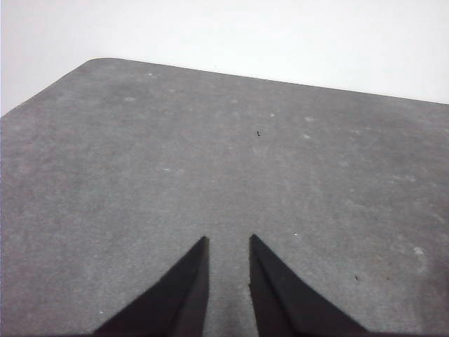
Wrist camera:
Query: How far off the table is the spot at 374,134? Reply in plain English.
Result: Its height is 0 mm.
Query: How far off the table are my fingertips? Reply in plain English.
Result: The tips are 118 mm up.
